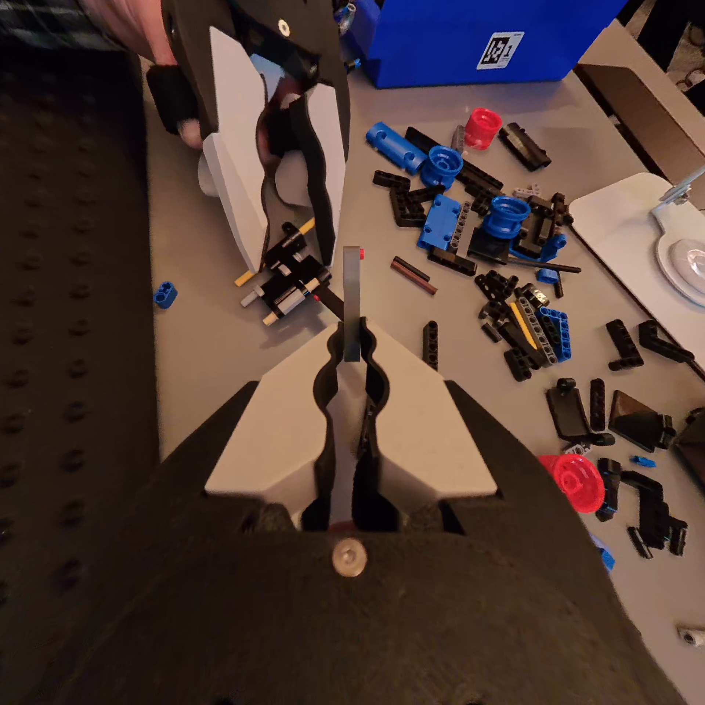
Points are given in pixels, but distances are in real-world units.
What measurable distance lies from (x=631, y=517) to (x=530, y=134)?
1.189 feet

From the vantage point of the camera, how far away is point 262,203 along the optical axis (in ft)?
0.510

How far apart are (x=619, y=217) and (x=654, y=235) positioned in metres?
0.037

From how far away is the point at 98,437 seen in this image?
0.445ft

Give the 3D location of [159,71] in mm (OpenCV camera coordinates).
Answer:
(-95, -138, 145)

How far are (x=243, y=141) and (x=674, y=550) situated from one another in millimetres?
335

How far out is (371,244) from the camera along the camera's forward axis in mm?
229

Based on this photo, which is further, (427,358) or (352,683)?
(427,358)

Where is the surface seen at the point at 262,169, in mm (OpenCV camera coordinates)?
(-47, -95, 153)

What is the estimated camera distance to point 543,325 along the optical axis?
221mm

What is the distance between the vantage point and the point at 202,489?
0.208ft

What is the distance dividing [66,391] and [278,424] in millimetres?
130

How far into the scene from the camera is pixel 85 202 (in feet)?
0.578

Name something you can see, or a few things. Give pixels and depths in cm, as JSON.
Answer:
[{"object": "blue bin", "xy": [476, 46], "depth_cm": 29.2}, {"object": "grey beam", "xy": [351, 297], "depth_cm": 13.9}, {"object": "assembly", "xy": [290, 282], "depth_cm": 17.9}, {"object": "red wheel", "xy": [576, 483], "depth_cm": 17.4}]

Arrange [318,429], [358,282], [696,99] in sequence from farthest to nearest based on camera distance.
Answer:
[696,99] → [358,282] → [318,429]

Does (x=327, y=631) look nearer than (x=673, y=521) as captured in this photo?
Yes

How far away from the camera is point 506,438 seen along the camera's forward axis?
76 millimetres

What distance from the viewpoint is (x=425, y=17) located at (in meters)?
0.252
